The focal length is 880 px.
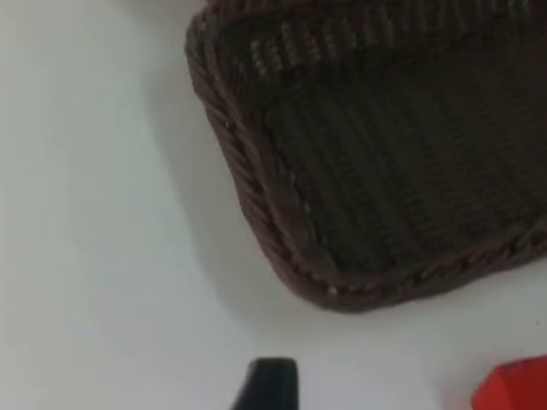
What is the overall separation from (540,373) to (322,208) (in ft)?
0.449

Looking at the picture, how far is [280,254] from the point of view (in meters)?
0.391

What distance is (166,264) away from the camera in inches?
18.01

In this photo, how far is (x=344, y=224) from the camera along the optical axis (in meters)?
0.457

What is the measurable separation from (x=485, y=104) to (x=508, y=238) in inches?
5.12

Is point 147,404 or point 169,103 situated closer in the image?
point 147,404

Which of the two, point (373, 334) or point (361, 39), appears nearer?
point (373, 334)

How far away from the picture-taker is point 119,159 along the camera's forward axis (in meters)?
0.489

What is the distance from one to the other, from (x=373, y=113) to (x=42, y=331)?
21.2 centimetres

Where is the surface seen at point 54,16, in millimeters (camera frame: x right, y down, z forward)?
(-134, -115, 541)

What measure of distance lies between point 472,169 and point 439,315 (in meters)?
0.085

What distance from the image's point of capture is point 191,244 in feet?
1.524

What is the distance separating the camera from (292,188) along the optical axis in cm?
46.5

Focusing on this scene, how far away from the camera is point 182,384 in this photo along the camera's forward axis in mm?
425

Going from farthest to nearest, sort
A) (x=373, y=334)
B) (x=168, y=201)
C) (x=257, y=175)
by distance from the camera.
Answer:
(x=168, y=201), (x=373, y=334), (x=257, y=175)

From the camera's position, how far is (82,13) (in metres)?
0.543

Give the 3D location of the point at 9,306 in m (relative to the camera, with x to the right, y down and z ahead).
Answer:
(-0.130, 0.050, 0.441)

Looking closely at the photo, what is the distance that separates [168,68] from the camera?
524 millimetres

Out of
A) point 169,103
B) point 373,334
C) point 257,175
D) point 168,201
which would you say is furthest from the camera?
point 169,103

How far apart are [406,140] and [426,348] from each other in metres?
0.117

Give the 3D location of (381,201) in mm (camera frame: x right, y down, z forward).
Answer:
(57, -2, 466)

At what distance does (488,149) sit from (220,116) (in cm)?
15.7
